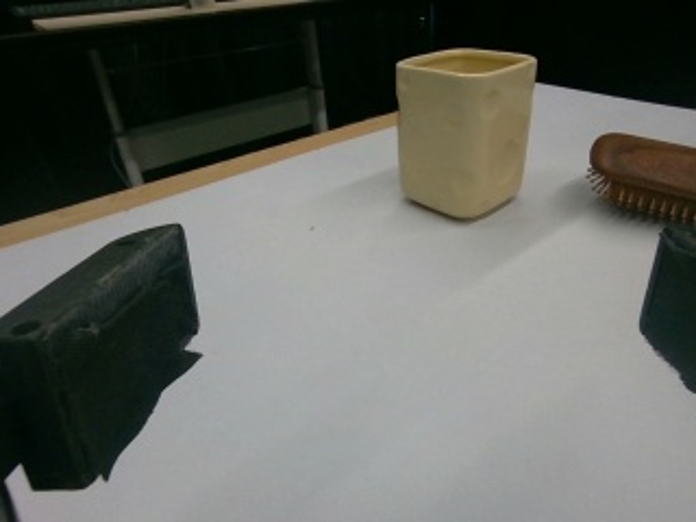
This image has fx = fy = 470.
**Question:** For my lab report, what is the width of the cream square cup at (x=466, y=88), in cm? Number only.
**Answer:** 9.7

